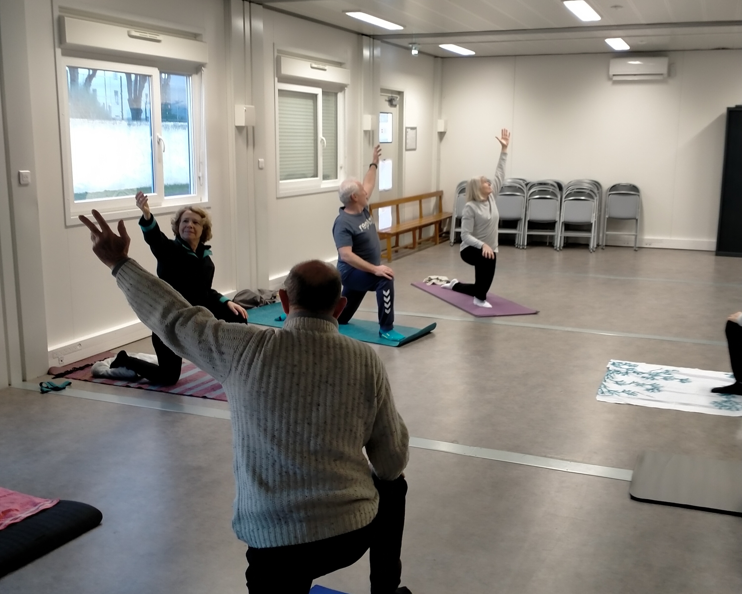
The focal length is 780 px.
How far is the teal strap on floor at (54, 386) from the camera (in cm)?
477.7
